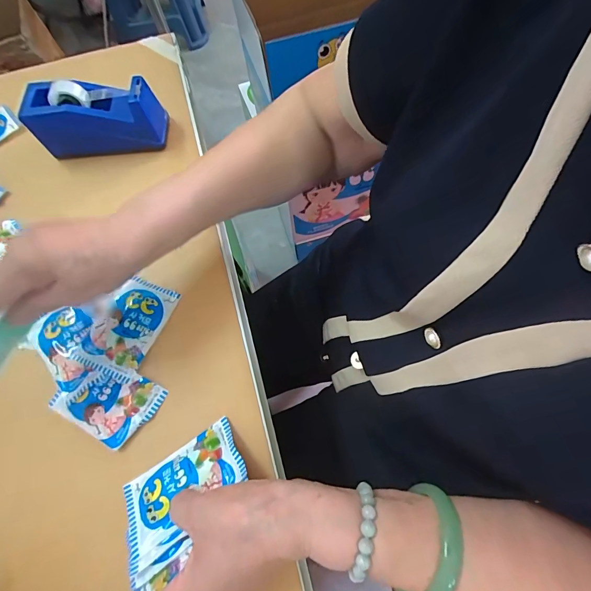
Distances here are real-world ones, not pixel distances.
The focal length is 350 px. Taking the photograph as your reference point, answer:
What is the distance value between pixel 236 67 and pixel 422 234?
151.6 cm

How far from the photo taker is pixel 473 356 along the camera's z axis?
0.748ft

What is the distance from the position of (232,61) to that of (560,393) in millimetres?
1646

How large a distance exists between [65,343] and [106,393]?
0.070 m

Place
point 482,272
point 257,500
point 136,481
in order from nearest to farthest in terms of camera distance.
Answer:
1. point 482,272
2. point 257,500
3. point 136,481

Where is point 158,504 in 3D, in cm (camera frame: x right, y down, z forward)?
(-11.1, 17.0, 28.8)

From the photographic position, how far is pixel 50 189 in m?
0.460

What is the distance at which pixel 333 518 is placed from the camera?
0.745 feet

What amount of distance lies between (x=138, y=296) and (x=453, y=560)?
351 millimetres

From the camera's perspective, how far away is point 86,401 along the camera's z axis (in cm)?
33.9

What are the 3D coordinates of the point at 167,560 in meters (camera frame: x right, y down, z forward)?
(-0.093, 0.193, 0.258)

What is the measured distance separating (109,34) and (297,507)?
2.058 m

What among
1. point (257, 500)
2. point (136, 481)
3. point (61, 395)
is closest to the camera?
point (257, 500)

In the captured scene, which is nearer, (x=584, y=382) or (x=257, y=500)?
(x=584, y=382)

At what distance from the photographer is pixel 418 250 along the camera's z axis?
0.806 ft

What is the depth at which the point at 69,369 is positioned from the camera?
0.350 metres

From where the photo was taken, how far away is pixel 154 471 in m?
0.313

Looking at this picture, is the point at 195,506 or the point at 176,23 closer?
the point at 195,506

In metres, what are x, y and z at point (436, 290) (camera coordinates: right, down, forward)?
(0.095, -0.003, 0.238)

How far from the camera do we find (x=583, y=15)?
152 mm

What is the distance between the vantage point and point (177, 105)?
62.4 centimetres

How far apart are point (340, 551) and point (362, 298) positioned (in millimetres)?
212

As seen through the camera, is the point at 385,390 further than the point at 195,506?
Yes
